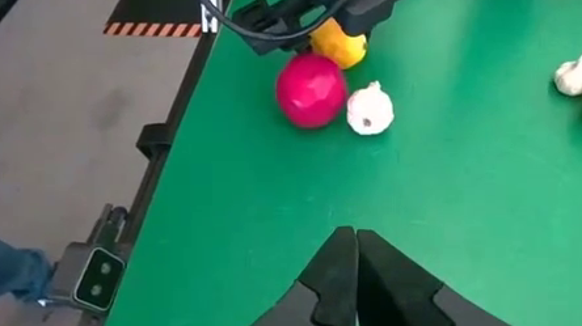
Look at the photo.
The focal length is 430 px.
Query: With the gripper opened to 100 millimeters, will the red fruit at (310,89) fit between the fingers? True or false?
Result: true
Query: With the gripper opened to 20 millimeters, will the garlic bulb at (371,109) fit between the fingers? True or false?
Result: false
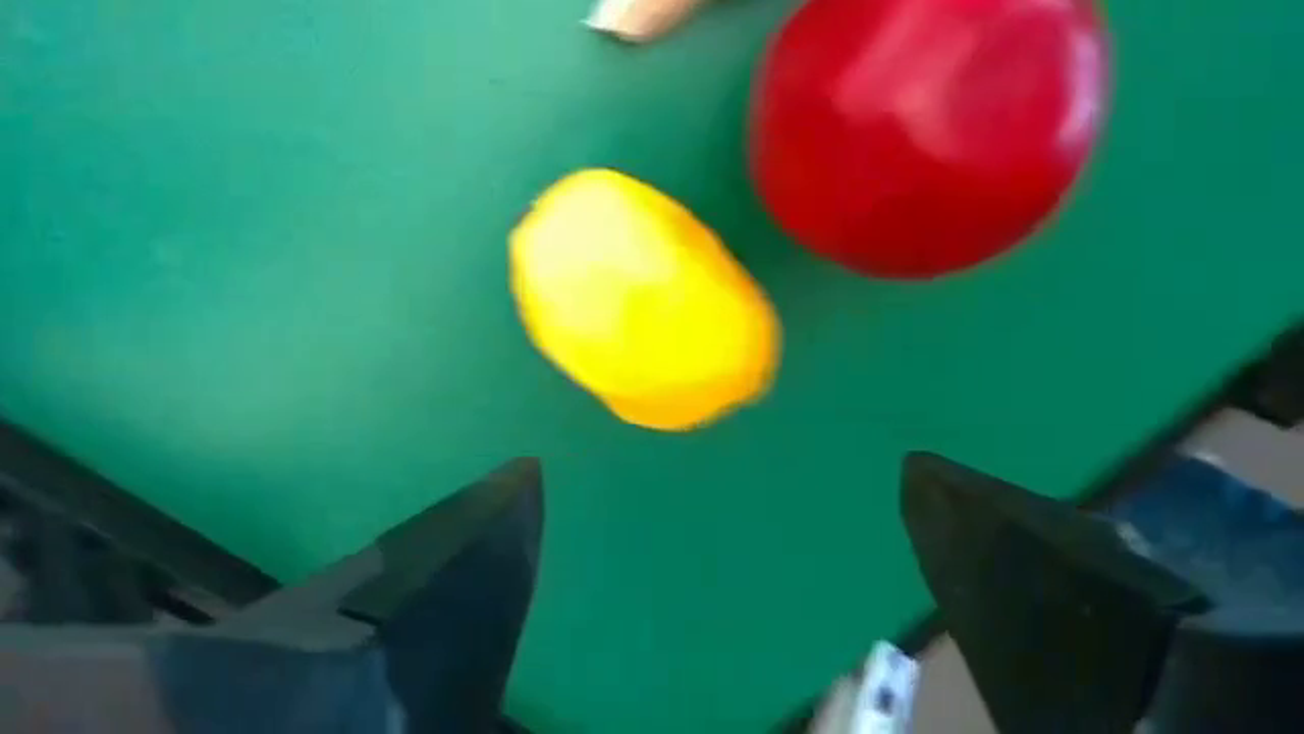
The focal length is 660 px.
Query: With the gripper opened to 30 millimeters, will the yellow lemon at (642,296) fit between the fingers? True or false?
Result: false
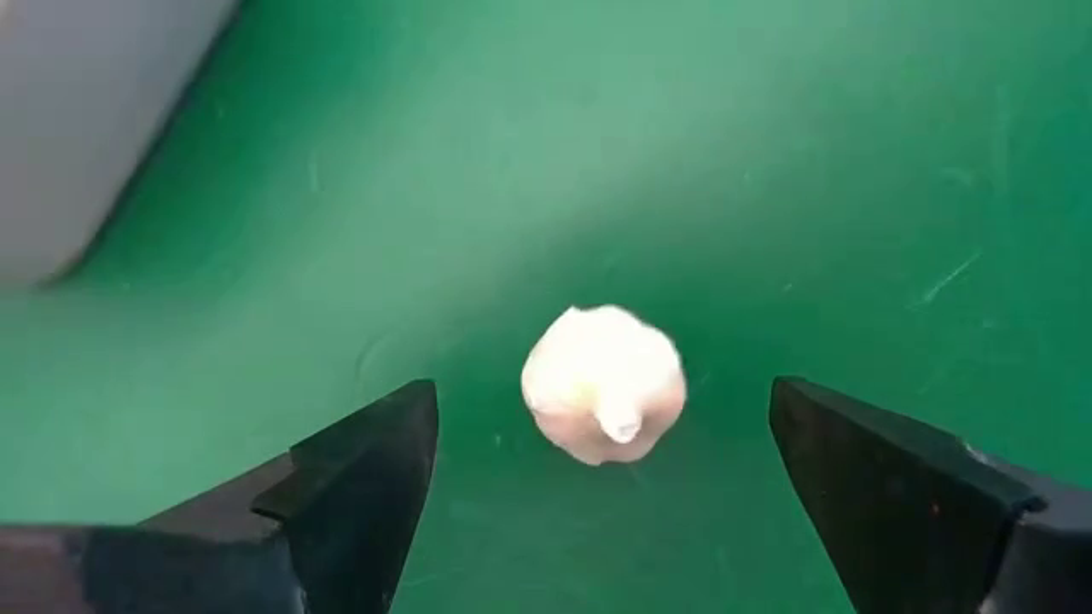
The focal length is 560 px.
Query: With the gripper opened to 90 millimeters, will the white garlic bulb at (601,384) fit between the fingers? True or false?
Result: true
